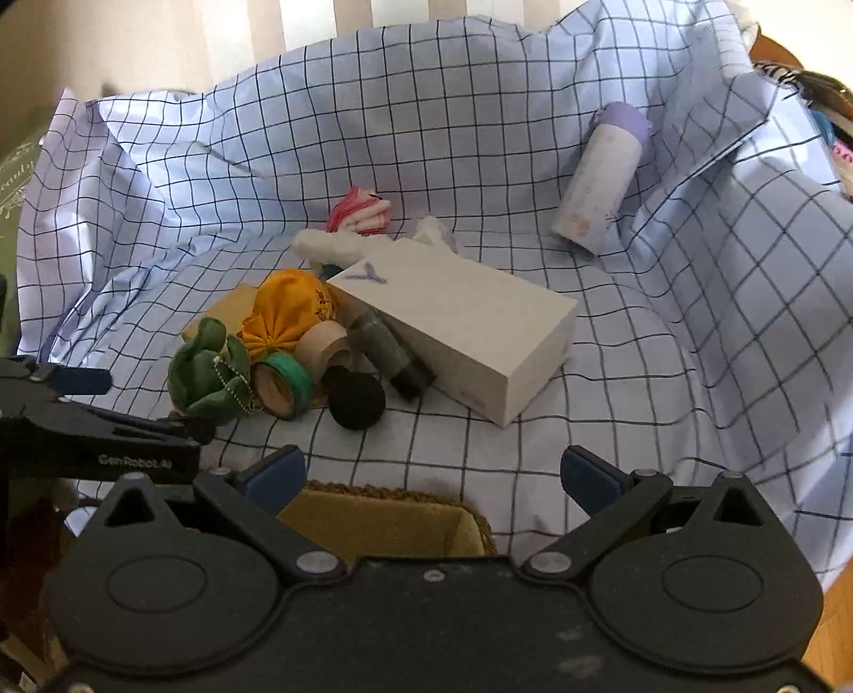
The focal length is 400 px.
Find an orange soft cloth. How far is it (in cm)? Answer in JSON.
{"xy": [291, 299], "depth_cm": 28.2}
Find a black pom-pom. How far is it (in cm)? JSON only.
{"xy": [356, 395], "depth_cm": 25.2}
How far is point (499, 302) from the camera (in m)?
0.274
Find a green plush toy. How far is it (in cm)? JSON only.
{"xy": [208, 371], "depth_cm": 23.6}
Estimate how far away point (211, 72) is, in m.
0.419
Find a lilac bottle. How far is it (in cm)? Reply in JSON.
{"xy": [600, 184], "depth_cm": 37.1}
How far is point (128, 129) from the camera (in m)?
0.392
